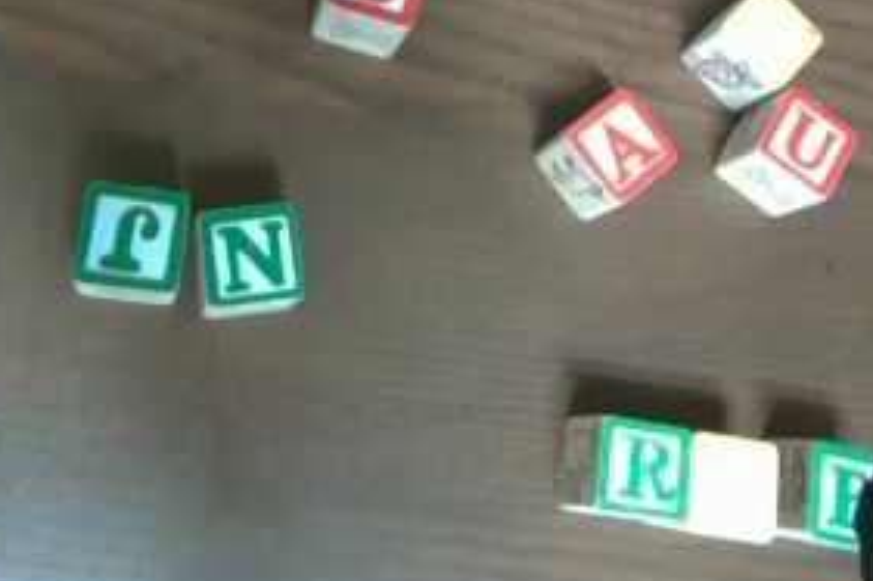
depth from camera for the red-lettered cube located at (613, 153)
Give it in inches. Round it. 13
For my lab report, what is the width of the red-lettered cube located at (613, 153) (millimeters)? 41
